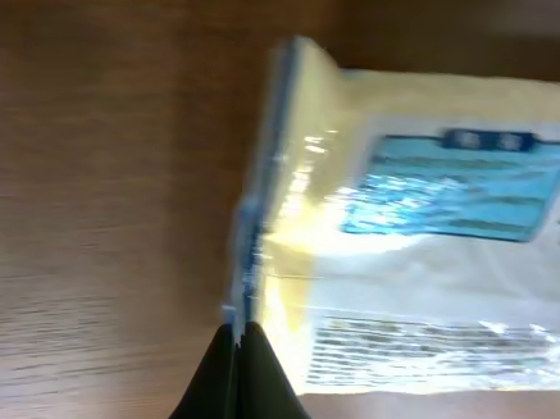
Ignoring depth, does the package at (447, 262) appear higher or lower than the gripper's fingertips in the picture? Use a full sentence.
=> In the picture, the package at (447, 262) appears higher than the gripper's fingertips.
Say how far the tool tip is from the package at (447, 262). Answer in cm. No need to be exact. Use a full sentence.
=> Measured from the fingertips, the package is 7 centimetres away.
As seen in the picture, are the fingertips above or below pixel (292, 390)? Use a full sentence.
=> In the picture, the fingertips are above pixel (292, 390).
